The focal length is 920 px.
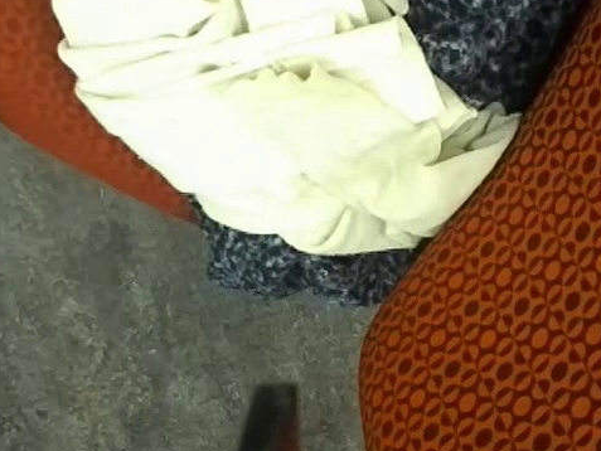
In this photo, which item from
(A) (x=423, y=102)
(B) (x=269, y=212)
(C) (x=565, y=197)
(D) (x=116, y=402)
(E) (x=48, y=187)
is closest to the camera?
(C) (x=565, y=197)

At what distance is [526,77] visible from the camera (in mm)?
613

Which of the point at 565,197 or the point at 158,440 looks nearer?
the point at 565,197

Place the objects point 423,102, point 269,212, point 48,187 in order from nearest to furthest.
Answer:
1. point 423,102
2. point 269,212
3. point 48,187

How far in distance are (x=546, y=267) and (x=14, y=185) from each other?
103.5 centimetres

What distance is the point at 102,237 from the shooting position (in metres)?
1.450

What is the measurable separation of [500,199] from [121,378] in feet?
3.628

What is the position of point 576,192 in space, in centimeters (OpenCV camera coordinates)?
(16.2, -2.0, 53.5)

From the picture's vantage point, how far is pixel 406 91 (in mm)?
589

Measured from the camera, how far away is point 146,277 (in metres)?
1.490

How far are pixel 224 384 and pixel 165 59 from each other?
1071mm

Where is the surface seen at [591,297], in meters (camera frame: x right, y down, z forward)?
(0.162, 0.040, 0.502)

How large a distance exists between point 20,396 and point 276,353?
1.445 ft

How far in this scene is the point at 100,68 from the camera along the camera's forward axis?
2.105 ft

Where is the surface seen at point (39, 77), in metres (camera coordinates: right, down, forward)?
(-0.209, -0.118, 0.775)

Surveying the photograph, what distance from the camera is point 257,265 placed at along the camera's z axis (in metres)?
0.783

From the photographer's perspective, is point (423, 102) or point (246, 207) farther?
point (246, 207)

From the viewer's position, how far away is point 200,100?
0.625 meters

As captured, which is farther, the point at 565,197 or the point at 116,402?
the point at 116,402

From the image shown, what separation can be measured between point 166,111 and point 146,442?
1134 millimetres

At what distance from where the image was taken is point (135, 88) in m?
0.638

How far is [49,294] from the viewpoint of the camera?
58.95 inches

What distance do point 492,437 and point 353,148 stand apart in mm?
209
